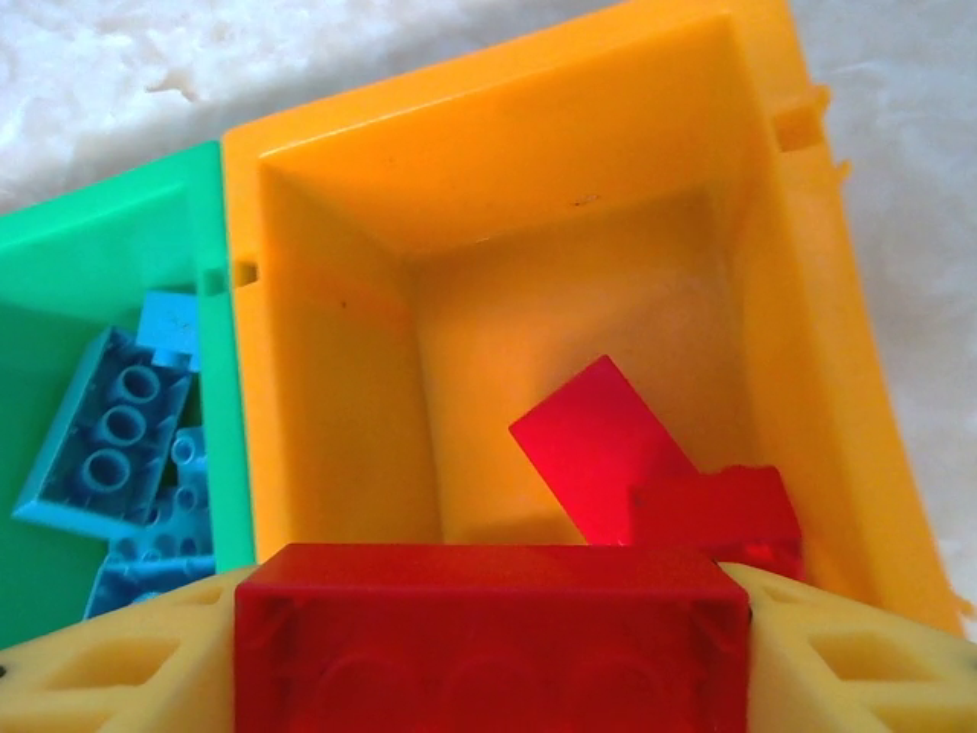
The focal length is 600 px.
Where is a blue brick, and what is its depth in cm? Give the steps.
Pixel: (93, 480)
Endpoints: (72, 531), (150, 358)
Span in pixels = sqrt((150 - 72)**2 + (531 - 358)**2) = 190 px
True span ~ 6.1 cm
Depth = focal length * true span / span in pixels = 600 * 6.1 / 190 = 19.3 cm
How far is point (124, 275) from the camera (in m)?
0.184
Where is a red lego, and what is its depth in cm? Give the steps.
Pixel: (591, 439)
Endpoints: (556, 495), (655, 419)
Span in pixels = sqrt((655 - 556)**2 + (495 - 419)**2) = 125 px
True span ~ 3.1 cm
Depth = focal length * true span / span in pixels = 600 * 3.1 / 125 = 14.9 cm
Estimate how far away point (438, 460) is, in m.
0.195
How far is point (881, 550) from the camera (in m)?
0.093
